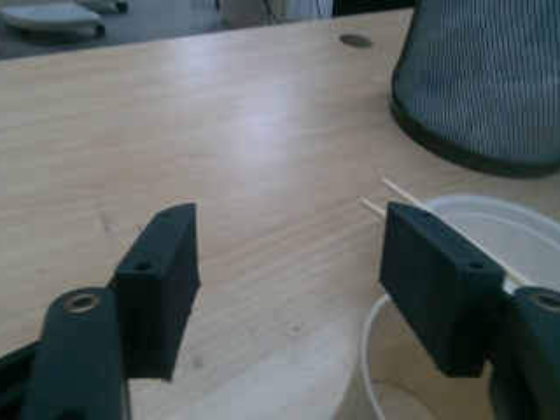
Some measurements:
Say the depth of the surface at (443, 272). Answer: 3.1 inches
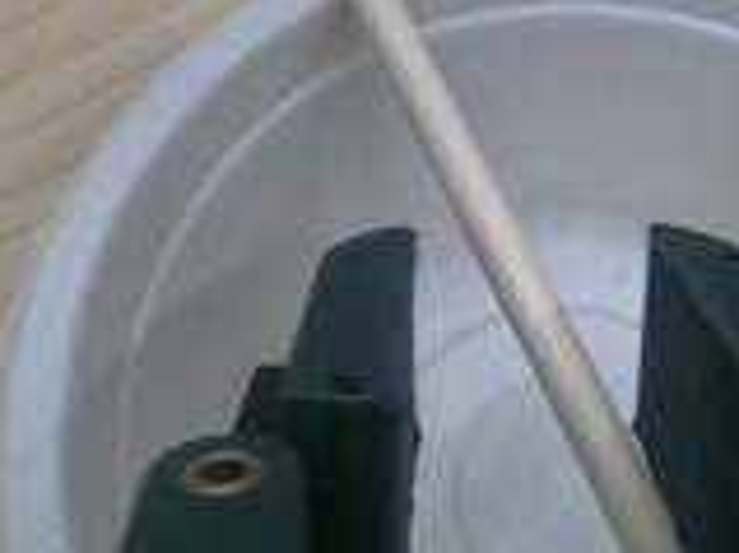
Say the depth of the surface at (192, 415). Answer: 4.7 inches
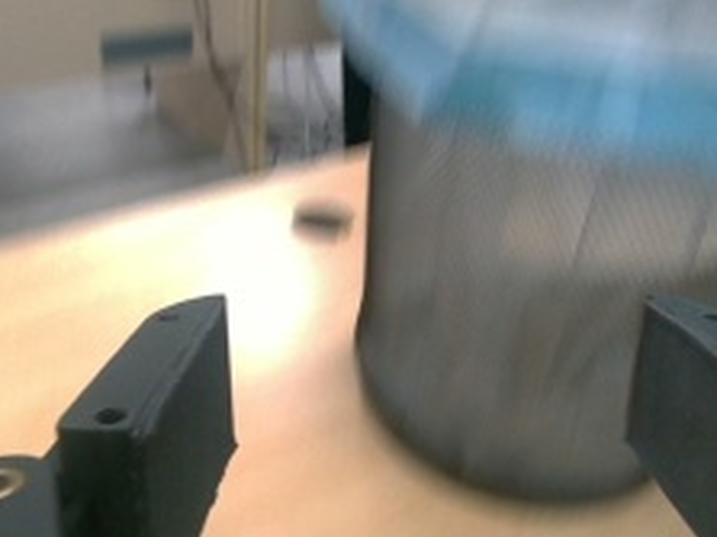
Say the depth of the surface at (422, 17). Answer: 8.0 inches
